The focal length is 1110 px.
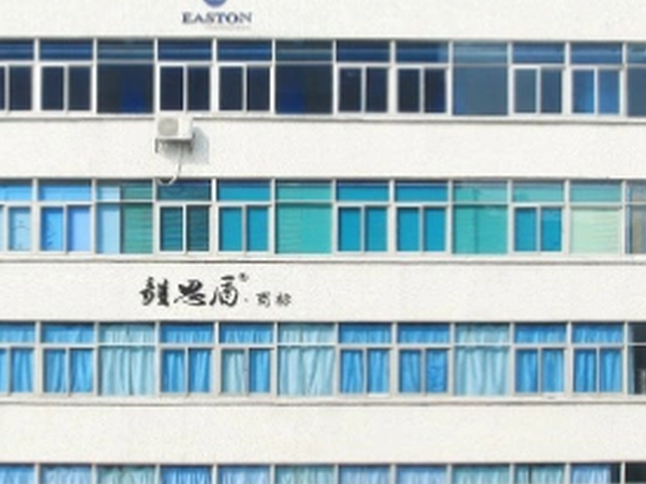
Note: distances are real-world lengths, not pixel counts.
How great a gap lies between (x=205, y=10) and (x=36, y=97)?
2.25 meters

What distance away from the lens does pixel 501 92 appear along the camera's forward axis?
13.7 m

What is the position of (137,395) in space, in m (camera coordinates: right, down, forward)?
(-2.21, 1.83, 13.00)

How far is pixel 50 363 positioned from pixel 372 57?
5.30 metres

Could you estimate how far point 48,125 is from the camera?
12.9 metres

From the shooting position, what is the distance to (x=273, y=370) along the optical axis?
13146 mm

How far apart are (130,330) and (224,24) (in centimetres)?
379

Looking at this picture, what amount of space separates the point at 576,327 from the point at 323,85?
4.21m

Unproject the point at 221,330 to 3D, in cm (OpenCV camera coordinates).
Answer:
(-121, 105, 1308)

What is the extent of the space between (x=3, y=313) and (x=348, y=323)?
4.10 m

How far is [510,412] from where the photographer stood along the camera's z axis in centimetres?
1348

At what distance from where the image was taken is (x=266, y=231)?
518 inches

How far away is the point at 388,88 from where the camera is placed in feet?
44.1

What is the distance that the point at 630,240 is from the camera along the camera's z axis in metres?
13.7

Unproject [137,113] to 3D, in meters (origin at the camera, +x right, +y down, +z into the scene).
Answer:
(-2.21, -1.52, 13.05)

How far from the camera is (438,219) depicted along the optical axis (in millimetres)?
13450

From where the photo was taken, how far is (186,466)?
42.8ft

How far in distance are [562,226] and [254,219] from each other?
3694 mm
